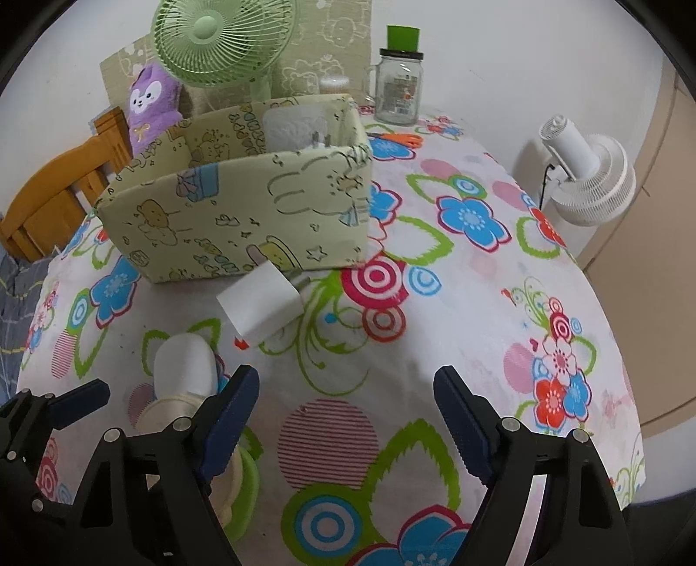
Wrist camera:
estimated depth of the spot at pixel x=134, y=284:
20.3 centimeters
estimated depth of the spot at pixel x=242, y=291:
16.6 centimeters
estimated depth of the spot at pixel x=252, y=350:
16.9 centimeters
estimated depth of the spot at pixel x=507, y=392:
14.8 centimeters
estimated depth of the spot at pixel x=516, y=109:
44.9 centimeters
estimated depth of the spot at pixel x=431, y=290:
19.4 centimeters
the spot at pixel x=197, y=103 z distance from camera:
39.5 centimeters
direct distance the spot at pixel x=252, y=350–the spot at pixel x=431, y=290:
13.5 centimeters
